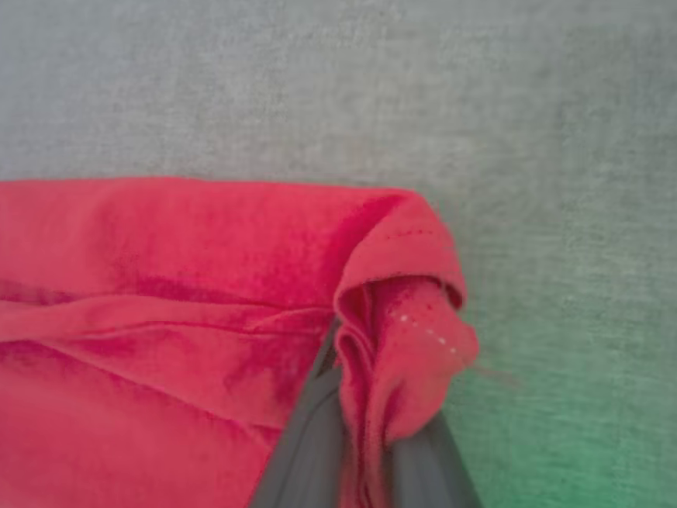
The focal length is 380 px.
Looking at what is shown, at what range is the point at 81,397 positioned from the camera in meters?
0.135

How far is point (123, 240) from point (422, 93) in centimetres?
10.5

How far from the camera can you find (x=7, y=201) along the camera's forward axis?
16.3 cm

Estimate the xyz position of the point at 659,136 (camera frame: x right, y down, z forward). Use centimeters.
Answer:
(7.7, -2.8, 8.8)

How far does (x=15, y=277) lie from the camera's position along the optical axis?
0.515ft

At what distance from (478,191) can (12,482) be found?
0.643ft

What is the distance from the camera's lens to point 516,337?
9.0 centimetres

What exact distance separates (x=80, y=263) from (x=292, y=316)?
8.4 cm

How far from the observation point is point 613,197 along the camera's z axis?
0.089 m

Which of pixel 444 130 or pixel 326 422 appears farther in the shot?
pixel 444 130

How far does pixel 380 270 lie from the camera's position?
7.9 cm

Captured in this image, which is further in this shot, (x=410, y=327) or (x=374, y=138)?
(x=374, y=138)

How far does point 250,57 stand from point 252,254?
0.253 feet

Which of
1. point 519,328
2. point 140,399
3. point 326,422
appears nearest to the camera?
point 326,422

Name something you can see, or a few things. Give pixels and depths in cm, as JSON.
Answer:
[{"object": "garment", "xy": [99, 284], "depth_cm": 13.8}]

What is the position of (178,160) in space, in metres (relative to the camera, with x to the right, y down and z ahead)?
(-0.057, -0.034, 0.147)

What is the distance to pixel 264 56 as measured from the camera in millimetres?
144

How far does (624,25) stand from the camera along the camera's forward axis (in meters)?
0.098
